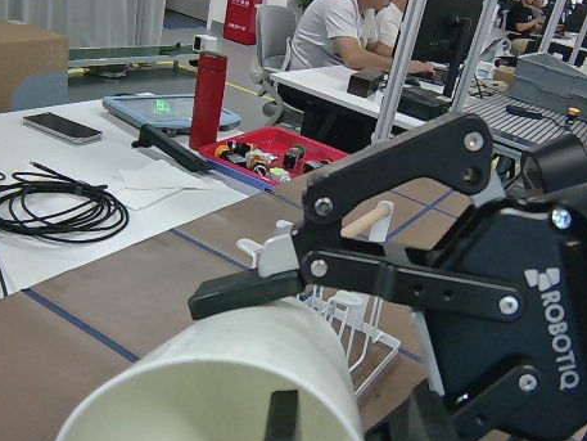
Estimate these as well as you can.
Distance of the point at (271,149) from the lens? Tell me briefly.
About 145.0 centimetres from the camera.
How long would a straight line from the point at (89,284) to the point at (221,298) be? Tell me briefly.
Straight line: 59.2 centimetres.
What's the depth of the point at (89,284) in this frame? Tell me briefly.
73.2 centimetres from the camera.
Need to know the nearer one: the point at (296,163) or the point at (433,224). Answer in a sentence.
The closer one is the point at (433,224).
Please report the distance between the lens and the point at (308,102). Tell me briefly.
Depth: 225.3 centimetres.
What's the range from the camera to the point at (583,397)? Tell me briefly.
Depth: 18.1 centimetres.
